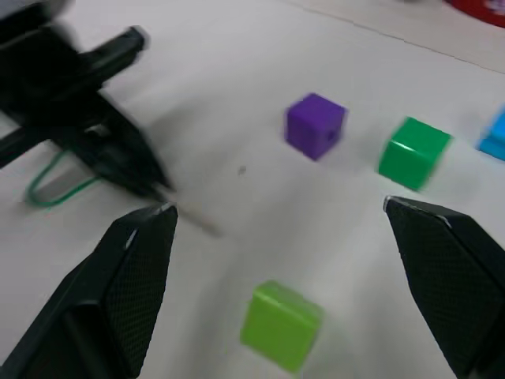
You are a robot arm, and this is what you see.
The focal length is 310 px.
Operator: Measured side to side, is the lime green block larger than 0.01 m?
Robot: Yes
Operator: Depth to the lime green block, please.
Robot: 0.126 m
